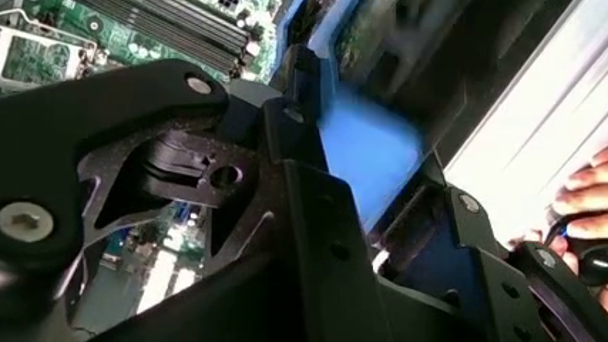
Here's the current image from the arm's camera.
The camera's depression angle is 58°.
